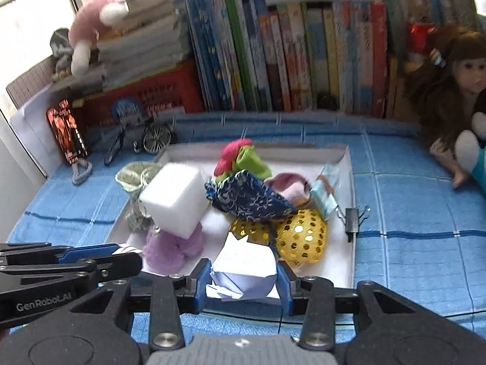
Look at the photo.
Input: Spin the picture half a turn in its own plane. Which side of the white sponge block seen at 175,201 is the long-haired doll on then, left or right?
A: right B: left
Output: B: left
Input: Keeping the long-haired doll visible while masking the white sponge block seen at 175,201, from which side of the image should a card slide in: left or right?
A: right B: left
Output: B: left
